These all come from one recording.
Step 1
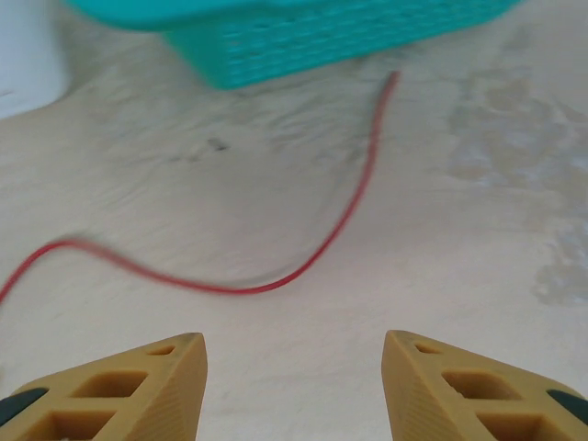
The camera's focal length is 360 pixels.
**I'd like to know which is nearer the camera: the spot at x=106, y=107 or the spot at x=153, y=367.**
the spot at x=153, y=367

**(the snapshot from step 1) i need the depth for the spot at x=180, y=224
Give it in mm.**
roughly 197 mm

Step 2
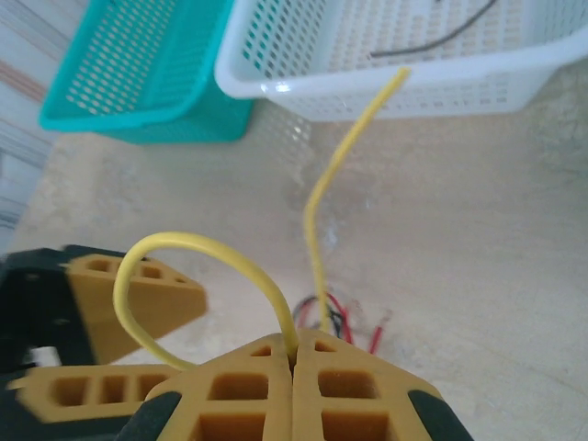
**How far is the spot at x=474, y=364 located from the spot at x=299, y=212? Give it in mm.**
roughly 185 mm

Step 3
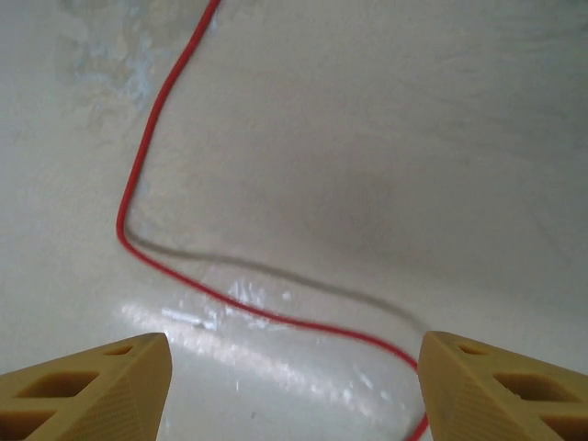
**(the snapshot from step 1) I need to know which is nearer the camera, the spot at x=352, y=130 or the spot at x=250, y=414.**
the spot at x=250, y=414

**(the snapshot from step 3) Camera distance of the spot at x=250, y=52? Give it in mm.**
roughly 152 mm

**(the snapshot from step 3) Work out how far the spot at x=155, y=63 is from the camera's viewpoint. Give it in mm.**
roughly 159 mm

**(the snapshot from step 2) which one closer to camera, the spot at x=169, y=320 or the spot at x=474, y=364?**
the spot at x=169, y=320

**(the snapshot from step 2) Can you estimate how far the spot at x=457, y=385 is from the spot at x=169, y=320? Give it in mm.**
roughly 192 mm

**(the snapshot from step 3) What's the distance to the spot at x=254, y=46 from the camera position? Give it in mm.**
roughly 151 mm

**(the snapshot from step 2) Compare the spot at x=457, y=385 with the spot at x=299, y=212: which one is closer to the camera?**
the spot at x=457, y=385

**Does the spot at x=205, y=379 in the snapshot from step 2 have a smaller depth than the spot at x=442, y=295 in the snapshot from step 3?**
yep

